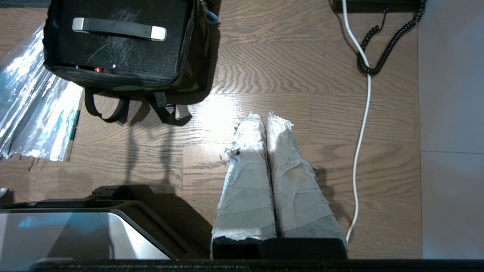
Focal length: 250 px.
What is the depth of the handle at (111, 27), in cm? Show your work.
Actual size ≈ 19.9 cm
Edges: (72, 23), (166, 33)
Size in pixels = √((166 - 72)² + (33 - 23)²) = 95 px
Depth = focal length × actual size / size in pixels = 250 × 19.9 / 95 = 52.4 cm
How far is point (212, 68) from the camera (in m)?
0.649
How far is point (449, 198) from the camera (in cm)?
53.2
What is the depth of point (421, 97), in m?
0.609
